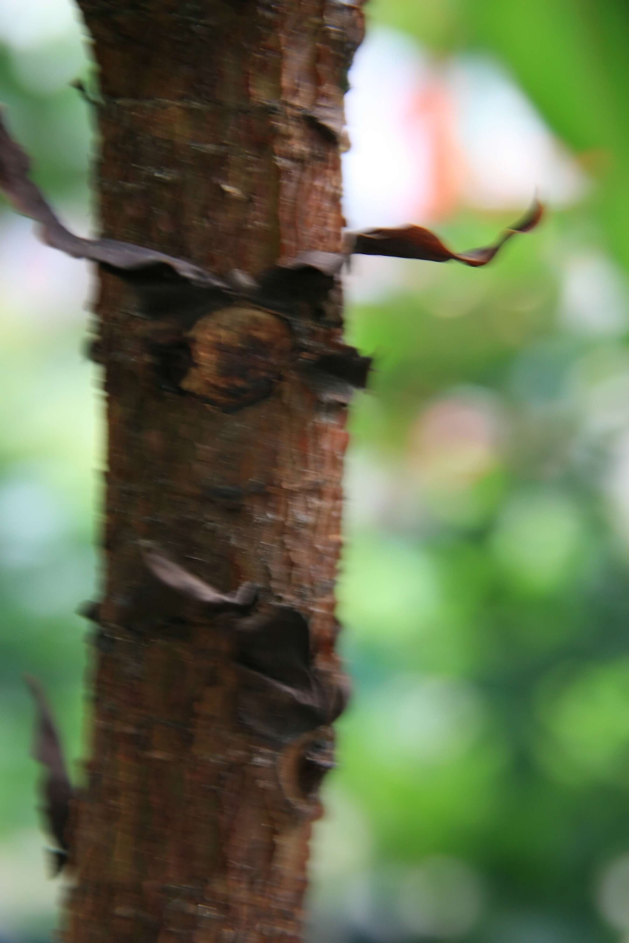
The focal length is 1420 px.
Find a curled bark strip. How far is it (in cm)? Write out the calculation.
Location: (53, 772)
Opposite edges: (34, 678), (62, 866)
Span in the image = √((62 − 34)² + (866 − 678)²) = 190 px
Actual span ≈ 3.6 cm
Depth = focal length × actual span ÷ span in the image = 1420 × 3.6 ÷ 190 = 26.9 cm
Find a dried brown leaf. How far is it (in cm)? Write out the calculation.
Location: (432, 242)
Opposite edges: (347, 248), (536, 225)
Span in the image = √((536 − 347)² + (248 − 225)²) = 190 px
Actual span ≈ 3.3 cm
Depth = focal length × actual span ÷ span in the image = 1420 × 3.3 ÷ 190 = 24.7 cm
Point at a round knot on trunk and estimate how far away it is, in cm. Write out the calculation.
Location: (236, 356)
Opposite edges: (194, 395), (277, 317)
Span in the image = √((277 − 194)² + (395 − 317)²) = 114 px
Actual span ≈ 1.9 cm
Depth = focal length × actual span ÷ span in the image = 1420 × 1.9 ÷ 114 = 23.7 cm
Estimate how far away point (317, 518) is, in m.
0.253
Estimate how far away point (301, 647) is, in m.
0.243
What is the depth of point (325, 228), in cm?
25.3
